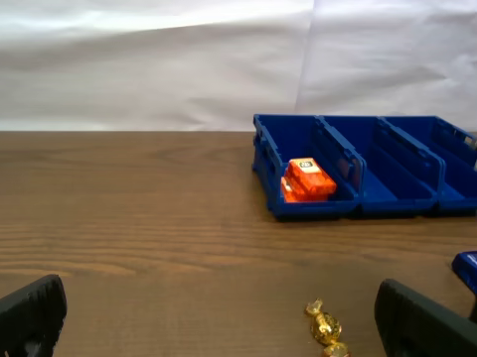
left or right from the jaws to the gold candy at pixel <324, 321>	right
gap fingertips the tray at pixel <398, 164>	42.7 centimeters
claw tip to the orange candy at pixel <309, 178> distance	32.0 centimeters
Image vertical correction to aim the gripper at the gold candy at pixel <324, 321>	down
